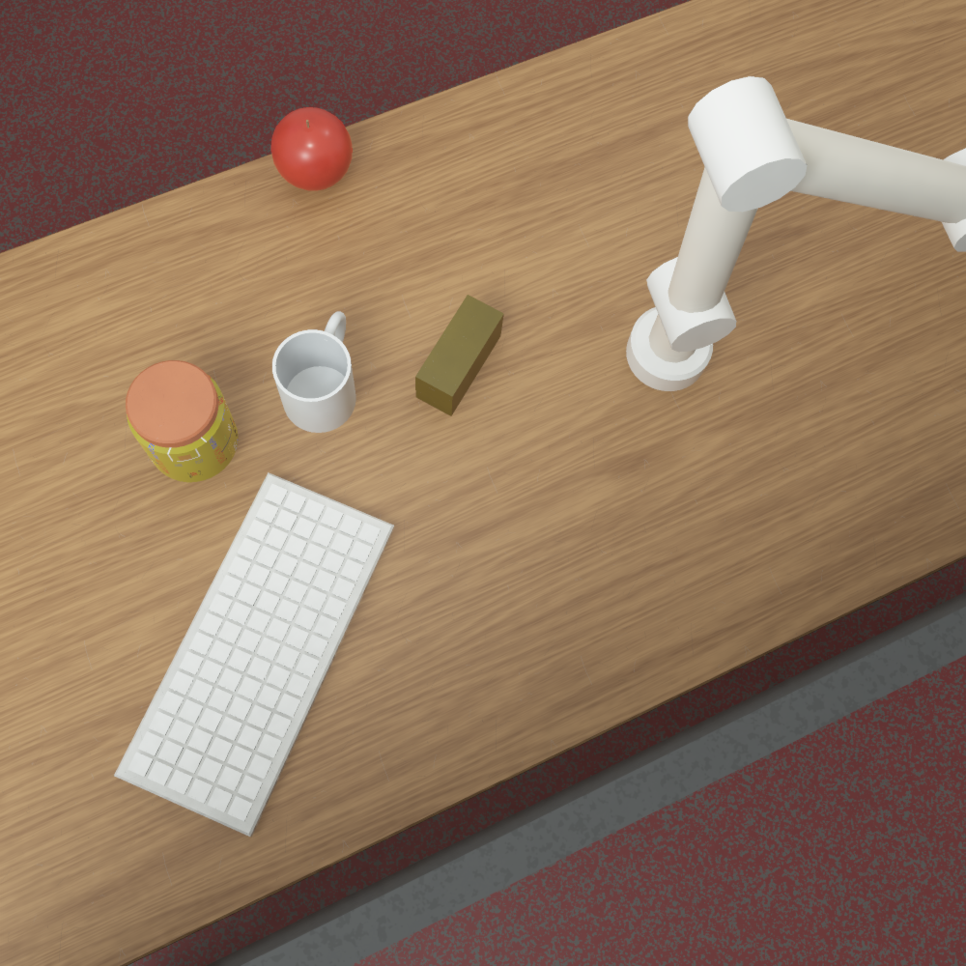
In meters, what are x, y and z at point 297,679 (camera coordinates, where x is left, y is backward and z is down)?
(0.165, -1.005, 0.174)

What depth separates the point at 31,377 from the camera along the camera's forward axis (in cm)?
109.9

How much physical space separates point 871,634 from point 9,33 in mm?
1739

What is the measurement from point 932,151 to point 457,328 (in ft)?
1.884

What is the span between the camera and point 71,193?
6.106 feet

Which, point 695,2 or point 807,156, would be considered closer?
point 807,156

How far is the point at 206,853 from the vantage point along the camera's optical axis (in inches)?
38.30

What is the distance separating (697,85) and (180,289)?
60.0 cm

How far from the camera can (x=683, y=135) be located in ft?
4.002

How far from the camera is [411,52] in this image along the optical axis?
1979 mm

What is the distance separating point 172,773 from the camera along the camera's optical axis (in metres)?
0.978

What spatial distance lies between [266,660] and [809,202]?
731 millimetres

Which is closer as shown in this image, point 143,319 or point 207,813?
point 207,813

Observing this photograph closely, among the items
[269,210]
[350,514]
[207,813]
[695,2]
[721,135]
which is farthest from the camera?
[695,2]

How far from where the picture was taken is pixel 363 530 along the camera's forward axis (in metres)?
1.050

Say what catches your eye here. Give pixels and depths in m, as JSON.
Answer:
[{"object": "jar", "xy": [182, 420], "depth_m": 0.981}, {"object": "keyboard", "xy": [256, 655], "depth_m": 1.013}]

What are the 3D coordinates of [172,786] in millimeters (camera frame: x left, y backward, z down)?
(266, -972, 261)

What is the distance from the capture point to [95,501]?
106.4 centimetres
